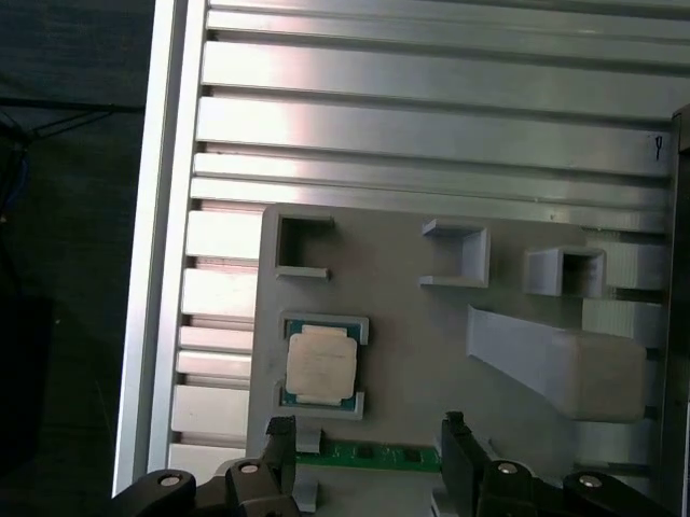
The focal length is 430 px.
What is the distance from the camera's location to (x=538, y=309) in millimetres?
285

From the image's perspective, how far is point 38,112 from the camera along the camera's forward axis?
1.070 m

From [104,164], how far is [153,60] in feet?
3.334

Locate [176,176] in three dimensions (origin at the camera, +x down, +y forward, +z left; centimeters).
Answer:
(-6.0, 29.5, 11.5)

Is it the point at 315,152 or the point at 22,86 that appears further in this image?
the point at 22,86

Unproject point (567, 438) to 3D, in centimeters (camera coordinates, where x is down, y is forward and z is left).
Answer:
(11.8, 28.4, -15.0)

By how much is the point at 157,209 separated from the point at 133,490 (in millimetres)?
233

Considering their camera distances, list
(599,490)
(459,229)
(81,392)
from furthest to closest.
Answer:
(81,392) > (459,229) > (599,490)

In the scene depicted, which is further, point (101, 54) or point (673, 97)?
point (101, 54)

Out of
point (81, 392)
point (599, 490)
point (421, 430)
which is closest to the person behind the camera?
point (599, 490)

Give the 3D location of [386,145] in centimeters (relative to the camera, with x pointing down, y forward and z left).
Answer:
(-8.1, 29.5, -3.0)

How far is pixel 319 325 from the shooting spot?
0.894 feet

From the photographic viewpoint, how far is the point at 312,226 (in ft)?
0.939

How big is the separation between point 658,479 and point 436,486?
5.71 inches

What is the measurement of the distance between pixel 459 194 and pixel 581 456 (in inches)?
7.77

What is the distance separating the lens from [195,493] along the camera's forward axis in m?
0.102

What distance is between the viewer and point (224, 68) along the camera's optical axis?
297 millimetres

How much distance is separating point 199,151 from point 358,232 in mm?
125

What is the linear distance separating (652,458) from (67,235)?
1308 mm

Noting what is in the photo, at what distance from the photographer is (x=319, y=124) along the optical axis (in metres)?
0.296

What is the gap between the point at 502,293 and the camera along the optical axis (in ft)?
0.936

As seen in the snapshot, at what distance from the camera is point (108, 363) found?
1.133 metres
